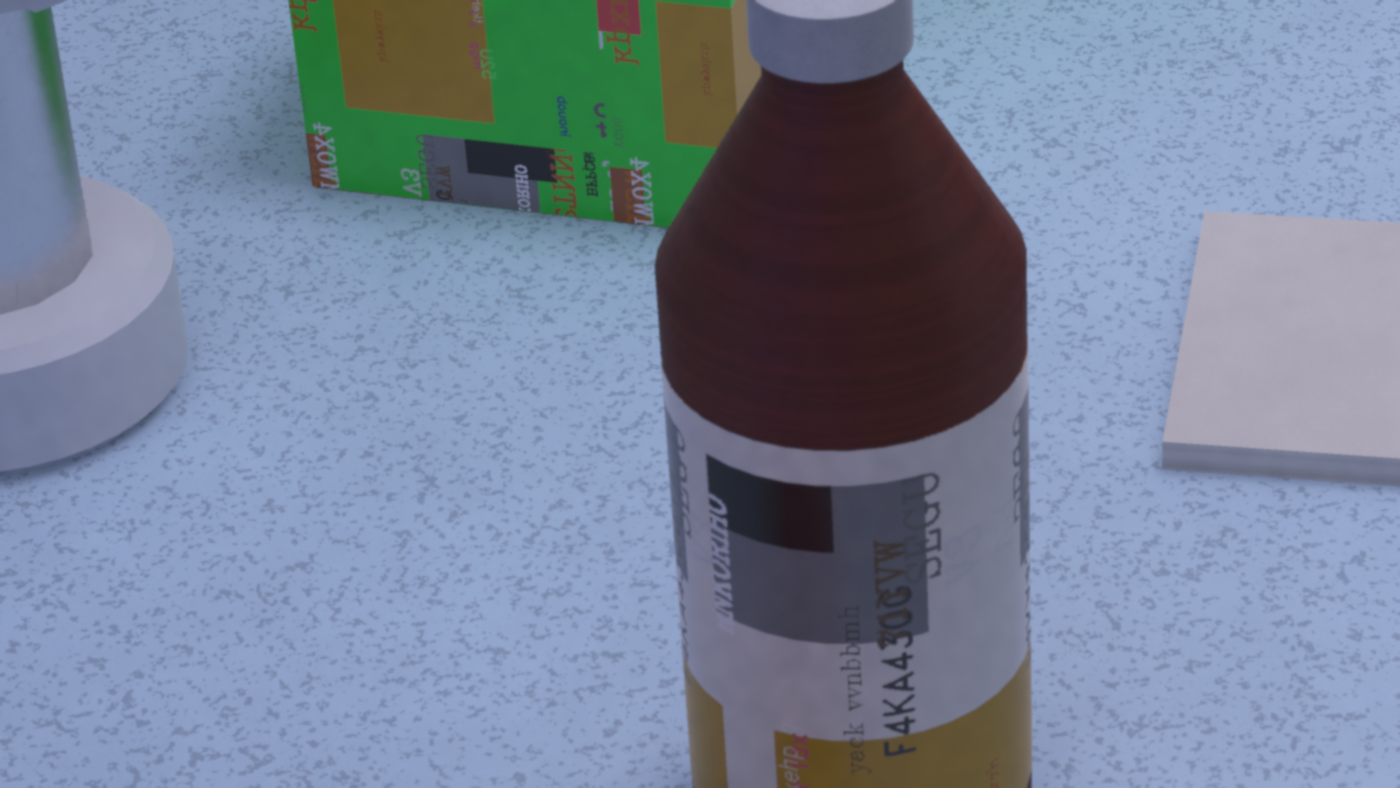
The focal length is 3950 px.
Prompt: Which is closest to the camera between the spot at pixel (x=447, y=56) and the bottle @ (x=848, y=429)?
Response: Measured from the camera, the closer of the spot at pixel (x=447, y=56) and the bottle @ (x=848, y=429) is the bottle @ (x=848, y=429).

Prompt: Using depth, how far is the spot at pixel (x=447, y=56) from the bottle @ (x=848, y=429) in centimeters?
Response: Between the spot at pixel (x=447, y=56) and the bottle @ (x=848, y=429), the distance is 30.7 centimeters.

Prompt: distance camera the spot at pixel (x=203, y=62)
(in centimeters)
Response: The z-distance from the camera to the spot at pixel (x=203, y=62) is 109.5 centimeters.

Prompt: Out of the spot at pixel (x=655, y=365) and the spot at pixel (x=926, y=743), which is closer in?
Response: From the camera's viewpoint, the closer of the spot at pixel (x=655, y=365) and the spot at pixel (x=926, y=743) is the spot at pixel (x=926, y=743).

